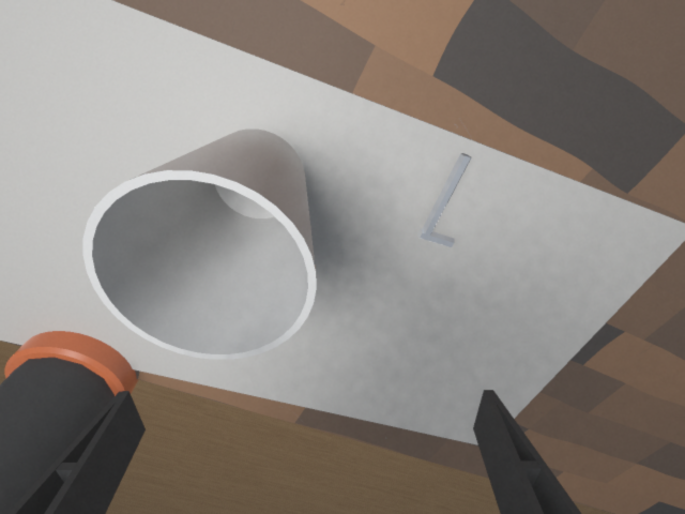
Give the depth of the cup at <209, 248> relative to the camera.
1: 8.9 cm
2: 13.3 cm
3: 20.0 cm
3
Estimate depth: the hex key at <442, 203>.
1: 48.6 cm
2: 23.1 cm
2
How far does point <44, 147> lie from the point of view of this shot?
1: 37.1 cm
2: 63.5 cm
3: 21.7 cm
3
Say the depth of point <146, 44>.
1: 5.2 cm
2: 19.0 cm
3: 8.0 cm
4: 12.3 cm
2
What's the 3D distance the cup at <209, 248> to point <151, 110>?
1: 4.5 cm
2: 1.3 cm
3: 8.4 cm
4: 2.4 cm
3
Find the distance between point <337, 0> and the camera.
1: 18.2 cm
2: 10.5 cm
1
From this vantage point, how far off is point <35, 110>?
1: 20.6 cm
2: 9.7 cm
1
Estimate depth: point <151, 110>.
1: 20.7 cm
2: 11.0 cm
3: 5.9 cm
1
